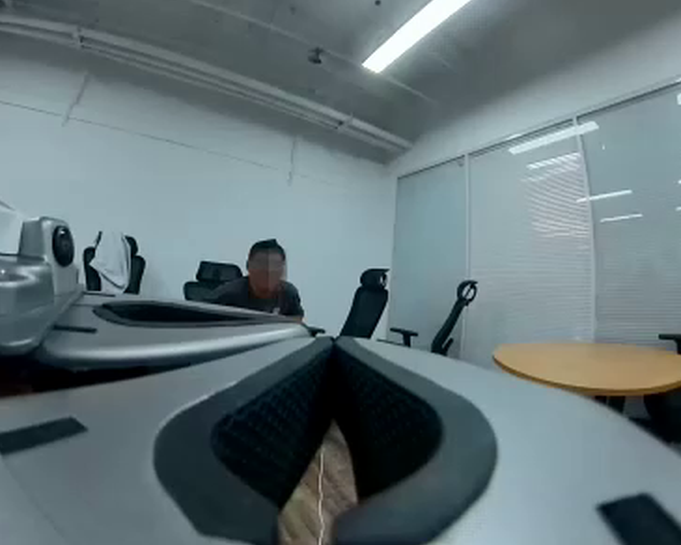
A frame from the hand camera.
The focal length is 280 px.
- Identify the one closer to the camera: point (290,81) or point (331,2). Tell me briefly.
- That's point (331,2).
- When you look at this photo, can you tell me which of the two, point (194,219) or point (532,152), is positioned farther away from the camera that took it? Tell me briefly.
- Point (194,219), by depth.
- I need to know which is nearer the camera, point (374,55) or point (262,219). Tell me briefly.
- Point (374,55) sits closer.
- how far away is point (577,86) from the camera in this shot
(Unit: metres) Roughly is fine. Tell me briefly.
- About 1.5 m from the camera.
